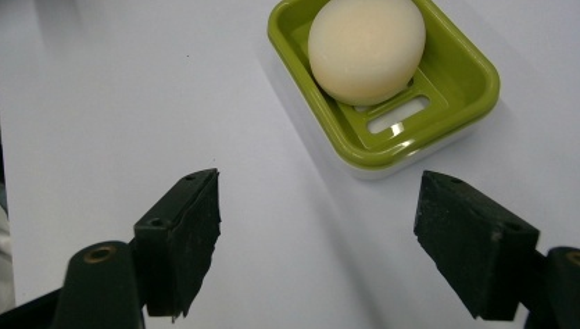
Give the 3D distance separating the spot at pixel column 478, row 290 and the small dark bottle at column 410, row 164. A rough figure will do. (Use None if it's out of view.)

None

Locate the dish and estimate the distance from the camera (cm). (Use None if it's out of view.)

column 473, row 88, 16 centimeters

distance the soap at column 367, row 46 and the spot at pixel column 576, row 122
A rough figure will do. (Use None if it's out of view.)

13 centimeters

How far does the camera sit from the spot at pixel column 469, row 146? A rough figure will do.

18 centimeters

